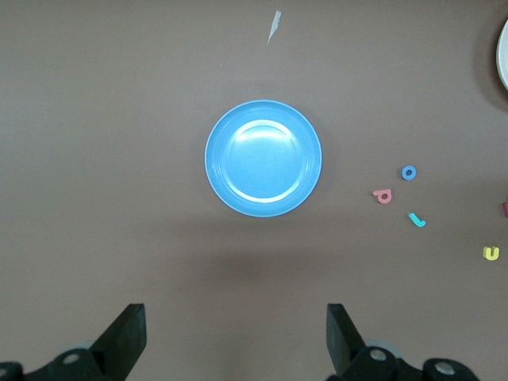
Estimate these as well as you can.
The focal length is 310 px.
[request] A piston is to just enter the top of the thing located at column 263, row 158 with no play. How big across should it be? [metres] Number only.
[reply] 0.186
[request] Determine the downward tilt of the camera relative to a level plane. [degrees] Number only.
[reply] 83
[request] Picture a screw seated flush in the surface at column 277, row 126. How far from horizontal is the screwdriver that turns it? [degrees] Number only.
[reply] 79
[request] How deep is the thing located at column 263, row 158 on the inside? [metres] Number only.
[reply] 0.019
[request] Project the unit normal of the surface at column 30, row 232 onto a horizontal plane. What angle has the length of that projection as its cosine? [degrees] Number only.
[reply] 90
